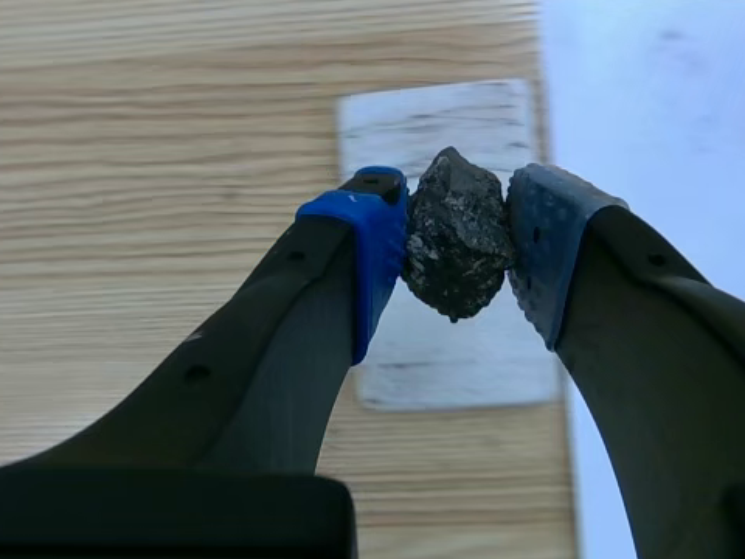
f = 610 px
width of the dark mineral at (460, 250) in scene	2.5 centimeters
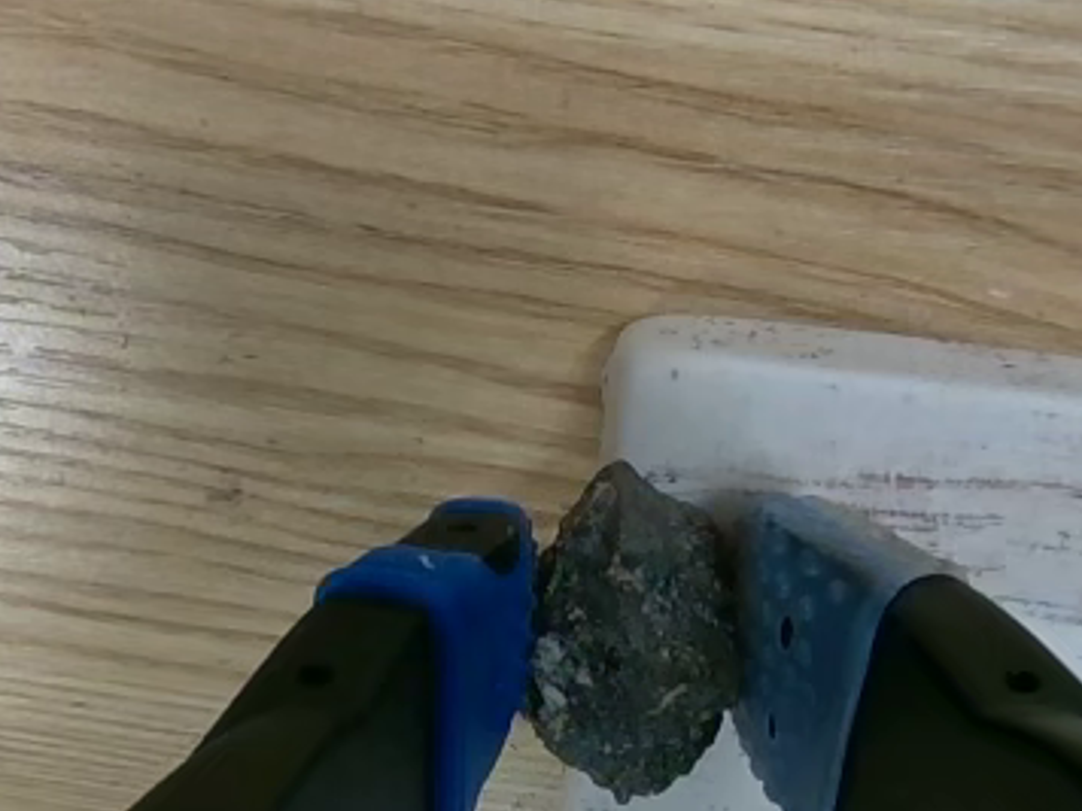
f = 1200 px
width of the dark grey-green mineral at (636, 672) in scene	2.6 centimeters
